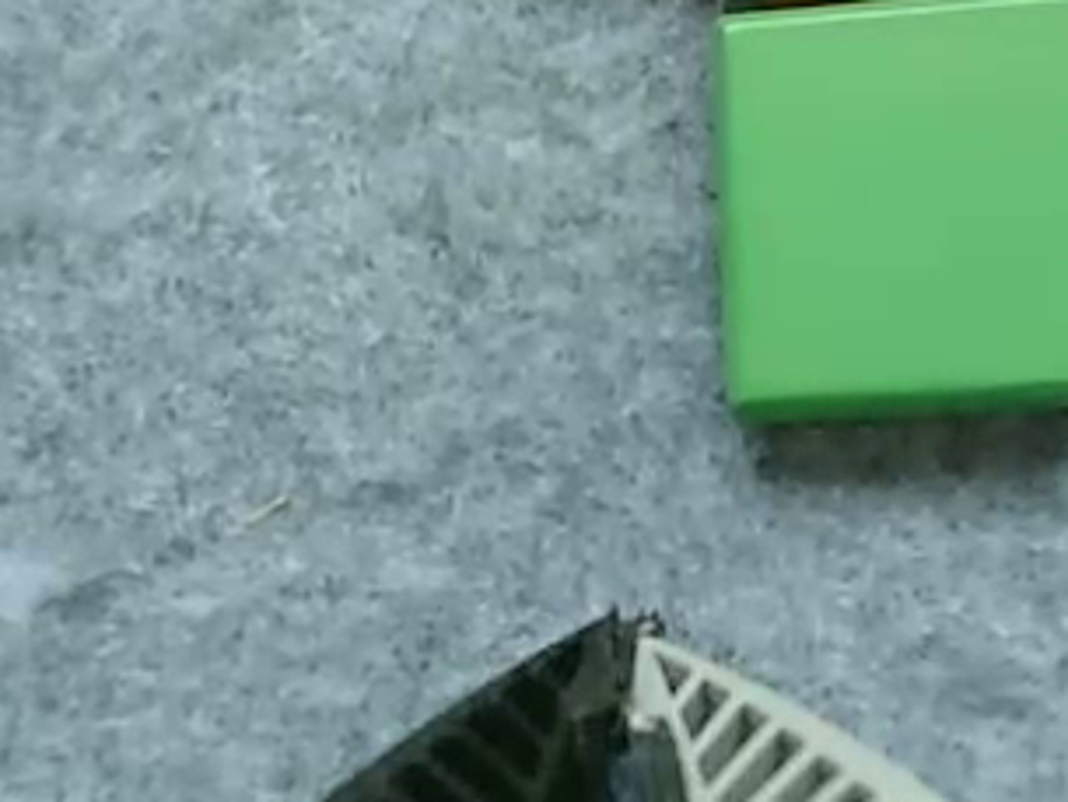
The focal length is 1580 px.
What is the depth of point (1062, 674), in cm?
13.3
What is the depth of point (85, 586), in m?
0.148
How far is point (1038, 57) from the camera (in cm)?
13.0
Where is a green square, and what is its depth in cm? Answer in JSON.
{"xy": [933, 187], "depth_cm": 13.0}
